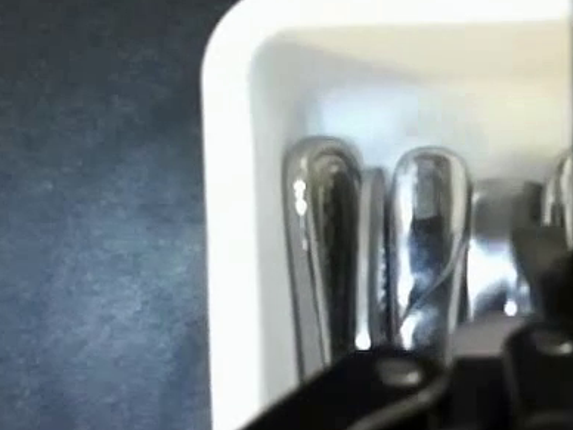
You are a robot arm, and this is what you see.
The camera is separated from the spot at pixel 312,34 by 20.5 cm.
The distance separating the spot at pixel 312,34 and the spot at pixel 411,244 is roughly 5.0 cm.
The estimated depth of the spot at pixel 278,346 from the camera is 21.1 cm.
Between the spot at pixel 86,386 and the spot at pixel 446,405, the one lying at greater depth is the spot at pixel 86,386.
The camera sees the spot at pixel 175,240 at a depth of 24.6 cm.
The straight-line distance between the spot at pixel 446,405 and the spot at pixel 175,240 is 13.1 cm.
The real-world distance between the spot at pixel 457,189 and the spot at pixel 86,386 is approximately 9.2 cm.
